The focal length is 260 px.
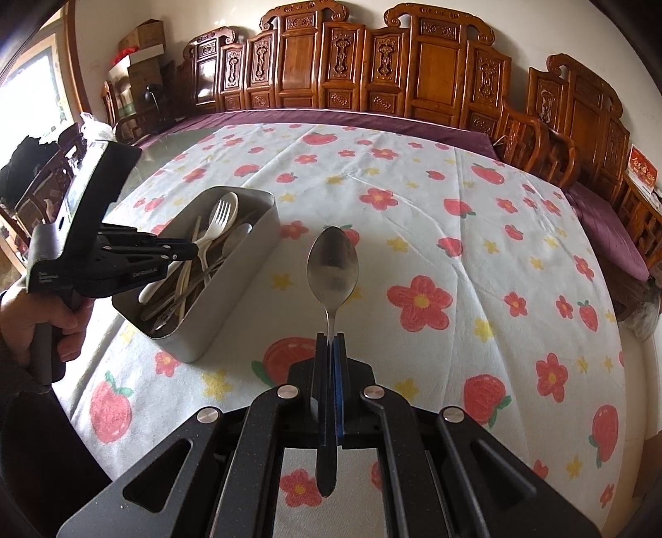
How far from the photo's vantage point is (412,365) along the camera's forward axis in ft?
0.682

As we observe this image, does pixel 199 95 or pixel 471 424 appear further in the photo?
pixel 199 95

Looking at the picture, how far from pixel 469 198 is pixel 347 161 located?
0.231 m

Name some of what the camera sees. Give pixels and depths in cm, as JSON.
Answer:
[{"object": "metal spoon", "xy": [332, 265], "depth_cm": 14.0}, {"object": "flowered tablecloth", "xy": [455, 256], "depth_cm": 28.5}, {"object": "tray", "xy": [231, 281], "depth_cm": 23.4}]

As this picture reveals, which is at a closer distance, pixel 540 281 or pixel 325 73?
pixel 540 281

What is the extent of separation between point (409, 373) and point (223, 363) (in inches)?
6.65

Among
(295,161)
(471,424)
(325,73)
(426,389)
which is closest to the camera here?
(471,424)

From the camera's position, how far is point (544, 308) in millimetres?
230

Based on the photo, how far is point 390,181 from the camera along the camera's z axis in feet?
1.289

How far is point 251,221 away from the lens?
1.087 ft

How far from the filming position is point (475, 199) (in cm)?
36.4

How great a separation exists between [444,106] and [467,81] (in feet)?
0.601

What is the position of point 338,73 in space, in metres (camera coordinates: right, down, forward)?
(0.045, -1.018, 0.957)

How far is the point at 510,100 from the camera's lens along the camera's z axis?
714 millimetres

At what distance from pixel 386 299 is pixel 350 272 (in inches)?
4.85

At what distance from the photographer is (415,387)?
195 millimetres

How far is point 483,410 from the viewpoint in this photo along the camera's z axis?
0.174 metres

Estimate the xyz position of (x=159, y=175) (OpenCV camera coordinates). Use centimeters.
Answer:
(-42.2, -25.7, 49.0)
